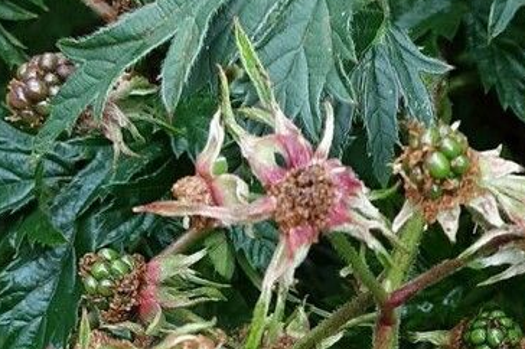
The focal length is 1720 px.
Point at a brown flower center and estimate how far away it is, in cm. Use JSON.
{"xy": [305, 198], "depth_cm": 24.8}
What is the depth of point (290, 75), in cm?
28.2
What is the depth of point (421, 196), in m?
0.255
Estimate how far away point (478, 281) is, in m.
0.337
